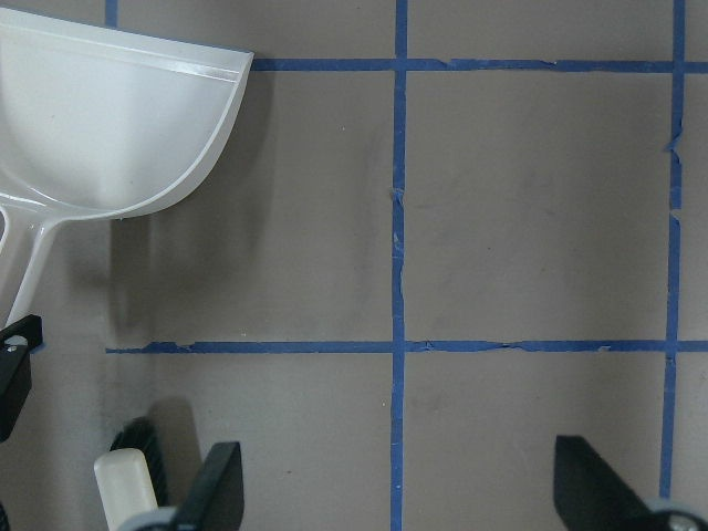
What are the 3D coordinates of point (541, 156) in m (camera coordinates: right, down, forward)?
(0.157, -0.092, 0.436)

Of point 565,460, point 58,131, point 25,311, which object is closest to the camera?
point 565,460

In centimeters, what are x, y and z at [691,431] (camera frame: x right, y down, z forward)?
(29.5, 14.6, 44.9)

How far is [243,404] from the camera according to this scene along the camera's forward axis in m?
0.442

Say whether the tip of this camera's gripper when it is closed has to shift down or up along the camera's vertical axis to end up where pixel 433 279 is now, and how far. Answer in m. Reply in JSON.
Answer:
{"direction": "up", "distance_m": 0.046}

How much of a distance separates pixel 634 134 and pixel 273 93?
0.307m

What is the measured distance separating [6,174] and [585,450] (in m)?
0.464

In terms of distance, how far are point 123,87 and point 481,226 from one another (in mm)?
321

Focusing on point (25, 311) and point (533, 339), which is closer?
point (25, 311)

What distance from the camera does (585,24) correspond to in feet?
1.416

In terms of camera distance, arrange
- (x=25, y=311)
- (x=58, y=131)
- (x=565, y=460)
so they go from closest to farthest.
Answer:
1. (x=565, y=460)
2. (x=25, y=311)
3. (x=58, y=131)

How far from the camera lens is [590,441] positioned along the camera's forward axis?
44.8 centimetres

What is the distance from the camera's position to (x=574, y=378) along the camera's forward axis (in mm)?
445

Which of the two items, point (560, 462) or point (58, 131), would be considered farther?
point (58, 131)

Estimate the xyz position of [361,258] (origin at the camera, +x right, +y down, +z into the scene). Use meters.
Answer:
(0.004, -0.006, 0.438)

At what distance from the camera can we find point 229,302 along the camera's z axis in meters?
0.438

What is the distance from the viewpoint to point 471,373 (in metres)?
0.444

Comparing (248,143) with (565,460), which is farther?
(248,143)

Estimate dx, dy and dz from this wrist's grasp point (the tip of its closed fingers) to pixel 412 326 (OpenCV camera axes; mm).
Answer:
(36, -5, 281)

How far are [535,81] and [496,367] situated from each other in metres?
0.246

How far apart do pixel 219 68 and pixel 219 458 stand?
366mm

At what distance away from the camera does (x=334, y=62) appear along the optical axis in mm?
430

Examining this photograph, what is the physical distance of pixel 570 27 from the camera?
16.99 inches

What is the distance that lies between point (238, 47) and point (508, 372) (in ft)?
1.175

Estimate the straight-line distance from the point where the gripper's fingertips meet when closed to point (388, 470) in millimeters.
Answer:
311

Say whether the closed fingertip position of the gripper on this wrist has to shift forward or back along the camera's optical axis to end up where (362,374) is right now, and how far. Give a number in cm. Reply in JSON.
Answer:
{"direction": "forward", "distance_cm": 28.2}

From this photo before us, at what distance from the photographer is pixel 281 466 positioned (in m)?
0.445
